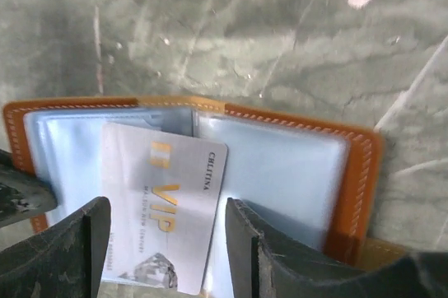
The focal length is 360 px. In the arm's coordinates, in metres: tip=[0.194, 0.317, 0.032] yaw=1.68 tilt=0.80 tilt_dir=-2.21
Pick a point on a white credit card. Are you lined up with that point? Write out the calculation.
White credit card: at (163, 167)
Spot straight below the gripper: (180, 200)
Gap right in the image ≈ -0.007 m
Gap up in the image ≈ 0.015 m
Image right, in the arm's axes = (cos(yaw), sin(yaw)) = (cos(1.68), sin(1.68)) = (-0.109, 0.994)
Image up, in the arm's axes = (-sin(yaw), cos(yaw)) = (-0.994, -0.109)
Move = gap right * image right + gap up * image up = -0.007 * (-0.109, 0.994) + 0.015 * (-0.994, -0.109) = (-0.014, -0.009) m
Goal = tip + move = (0.194, 0.317) + (-0.014, -0.009) = (0.180, 0.308) m
Length of the move = sqrt((-0.014)^2 + (-0.009)^2) = 0.017 m
Lined up (within 0.02 m)? 0.017 < 0.02, so yes
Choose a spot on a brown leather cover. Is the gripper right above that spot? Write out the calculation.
Brown leather cover: at (357, 190)
Spot straight below the gripper: (180, 200)
Gap right in the image ≈ 0.066 m
Gap up in the image ≈ 0.019 m
Image right, in the arm's axes = (cos(yaw), sin(yaw)) = (cos(1.68), sin(1.68)) = (-0.109, 0.994)
Image up, in the arm's axes = (-sin(yaw), cos(yaw)) = (-0.994, -0.109)
Move = gap right * image right + gap up * image up = 0.066 * (-0.109, 0.994) + 0.019 * (-0.994, -0.109) = (-0.026, 0.064) m
Goal = tip + move = (0.194, 0.317) + (-0.026, 0.064) = (0.168, 0.381) m
Length of the move = sqrt((-0.026)^2 + 0.064^2) = 0.069 m
Lined up (within 0.02 m)? 0.069 >= 0.02, so no
